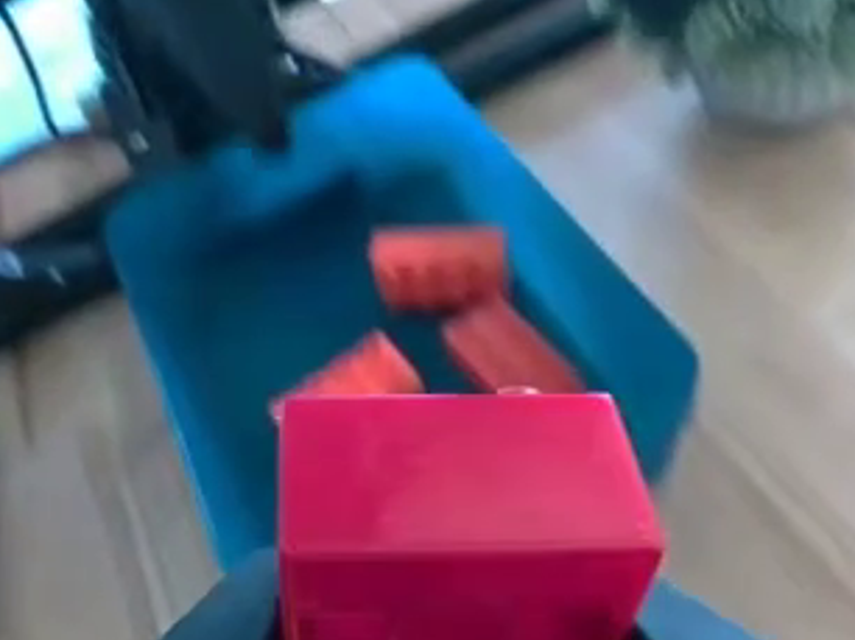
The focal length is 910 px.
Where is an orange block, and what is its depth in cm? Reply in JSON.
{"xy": [440, 261], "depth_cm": 42.9}
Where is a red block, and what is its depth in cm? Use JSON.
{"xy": [470, 529], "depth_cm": 7.4}
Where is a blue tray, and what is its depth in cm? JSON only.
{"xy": [241, 230], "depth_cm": 51.1}
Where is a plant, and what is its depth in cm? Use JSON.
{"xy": [780, 6], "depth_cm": 36.5}
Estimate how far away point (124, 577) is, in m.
0.422
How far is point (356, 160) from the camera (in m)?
0.501
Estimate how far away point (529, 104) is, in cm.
52.6
